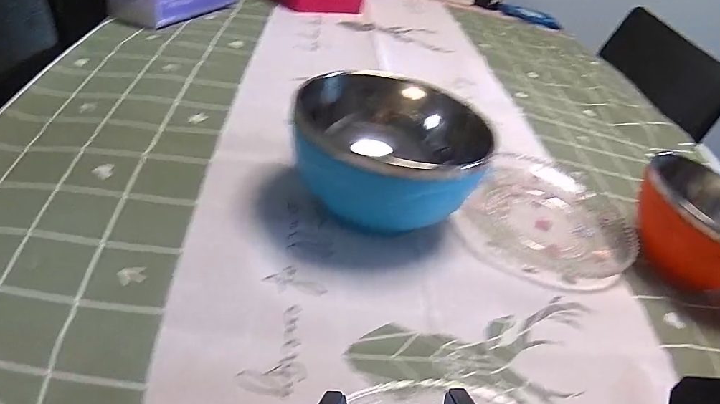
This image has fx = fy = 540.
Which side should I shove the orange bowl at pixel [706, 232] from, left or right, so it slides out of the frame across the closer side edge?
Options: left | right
left
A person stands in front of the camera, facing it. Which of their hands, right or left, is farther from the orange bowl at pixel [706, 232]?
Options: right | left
right
